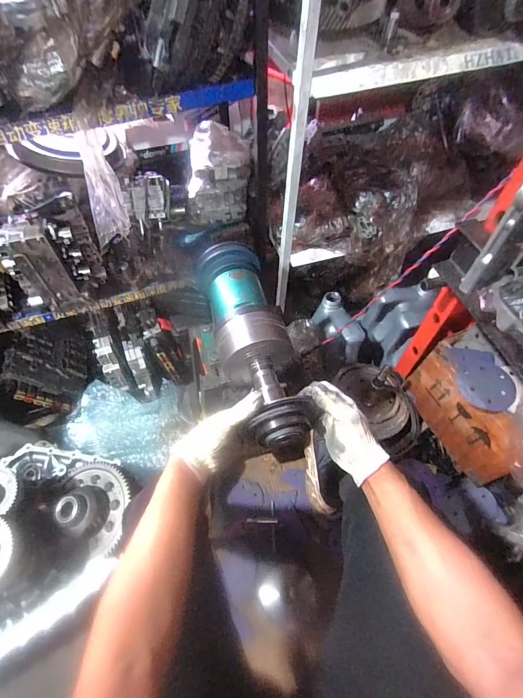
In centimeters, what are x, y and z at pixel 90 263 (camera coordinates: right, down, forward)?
(-38.5, -19.1, 81.7)

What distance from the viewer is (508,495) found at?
0.806 meters

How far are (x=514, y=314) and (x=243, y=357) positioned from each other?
1.212 ft

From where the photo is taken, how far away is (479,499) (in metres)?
0.860

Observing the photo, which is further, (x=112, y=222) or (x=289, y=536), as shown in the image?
(x=289, y=536)

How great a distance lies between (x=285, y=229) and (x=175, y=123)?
1.286 feet

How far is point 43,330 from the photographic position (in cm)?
106.8

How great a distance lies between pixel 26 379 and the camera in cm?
98.8

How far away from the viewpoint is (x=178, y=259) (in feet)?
2.894

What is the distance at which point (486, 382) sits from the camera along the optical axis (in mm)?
766

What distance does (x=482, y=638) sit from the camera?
0.369 metres

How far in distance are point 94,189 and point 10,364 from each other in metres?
0.595

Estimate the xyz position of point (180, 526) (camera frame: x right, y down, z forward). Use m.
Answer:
(-0.101, 0.220, 0.441)

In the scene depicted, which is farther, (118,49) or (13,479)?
(13,479)

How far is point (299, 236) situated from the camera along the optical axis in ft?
2.940

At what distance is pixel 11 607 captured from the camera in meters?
0.755

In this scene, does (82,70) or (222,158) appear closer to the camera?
(82,70)

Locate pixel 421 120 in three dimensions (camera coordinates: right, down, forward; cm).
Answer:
(40.9, -58.8, 99.1)

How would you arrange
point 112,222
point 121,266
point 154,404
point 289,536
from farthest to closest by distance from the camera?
point 154,404 → point 289,536 → point 121,266 → point 112,222

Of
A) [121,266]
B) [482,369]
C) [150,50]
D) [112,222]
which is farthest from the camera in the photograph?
[121,266]

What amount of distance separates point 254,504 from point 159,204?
79.1 cm

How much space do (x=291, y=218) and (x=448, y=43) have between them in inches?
15.80

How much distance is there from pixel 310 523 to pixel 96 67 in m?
1.040
